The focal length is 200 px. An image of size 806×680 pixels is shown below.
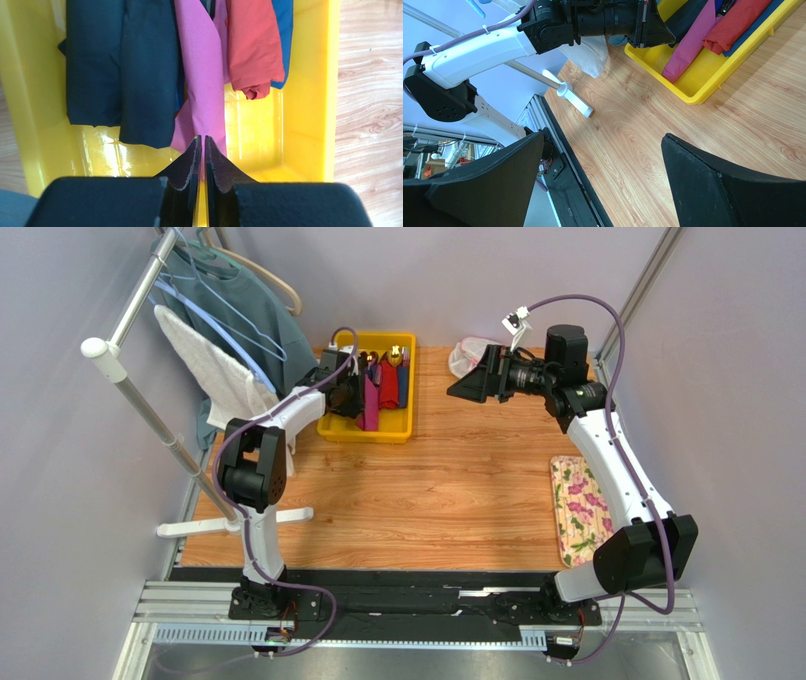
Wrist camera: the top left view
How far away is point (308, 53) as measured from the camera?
0.20 m

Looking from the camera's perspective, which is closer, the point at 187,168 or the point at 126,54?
the point at 187,168

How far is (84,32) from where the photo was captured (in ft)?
0.52

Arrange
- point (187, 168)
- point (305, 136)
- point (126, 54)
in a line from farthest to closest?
1. point (305, 136)
2. point (126, 54)
3. point (187, 168)

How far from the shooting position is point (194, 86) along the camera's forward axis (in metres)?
0.16

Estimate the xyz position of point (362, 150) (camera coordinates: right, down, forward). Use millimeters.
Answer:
(227, 50, 290)

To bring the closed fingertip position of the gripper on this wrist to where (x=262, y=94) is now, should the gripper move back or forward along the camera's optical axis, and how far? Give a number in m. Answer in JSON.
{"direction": "forward", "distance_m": 0.034}

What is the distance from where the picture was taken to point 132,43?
16.1cm

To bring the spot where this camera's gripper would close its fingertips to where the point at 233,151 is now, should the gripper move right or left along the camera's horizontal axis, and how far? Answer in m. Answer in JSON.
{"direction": "right", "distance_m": 0.034}

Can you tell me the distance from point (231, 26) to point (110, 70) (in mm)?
106

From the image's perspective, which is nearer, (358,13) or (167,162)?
(167,162)

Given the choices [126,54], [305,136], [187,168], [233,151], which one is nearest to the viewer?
[187,168]

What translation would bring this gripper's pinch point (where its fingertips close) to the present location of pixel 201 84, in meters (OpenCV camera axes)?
(-0.002, -0.043, 0.014)

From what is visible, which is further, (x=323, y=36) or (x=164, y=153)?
(x=164, y=153)

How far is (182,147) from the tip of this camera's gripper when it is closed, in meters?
0.05

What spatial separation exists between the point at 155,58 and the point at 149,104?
0.122 ft

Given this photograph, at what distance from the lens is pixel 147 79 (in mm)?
161

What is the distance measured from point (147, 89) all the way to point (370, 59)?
291mm

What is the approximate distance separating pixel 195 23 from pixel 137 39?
0.157 ft

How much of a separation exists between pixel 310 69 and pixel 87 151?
227 millimetres

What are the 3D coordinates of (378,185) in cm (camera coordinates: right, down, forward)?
(26.8, 10.8, 31.1)

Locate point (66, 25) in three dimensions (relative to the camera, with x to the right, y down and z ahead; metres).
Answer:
(-0.109, -0.071, 0.160)

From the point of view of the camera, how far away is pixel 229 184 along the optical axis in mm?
69

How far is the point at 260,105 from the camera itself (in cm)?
23.3

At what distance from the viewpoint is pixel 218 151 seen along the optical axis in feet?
0.36

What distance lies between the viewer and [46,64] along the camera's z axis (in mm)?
147

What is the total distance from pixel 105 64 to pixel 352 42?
0.944 feet
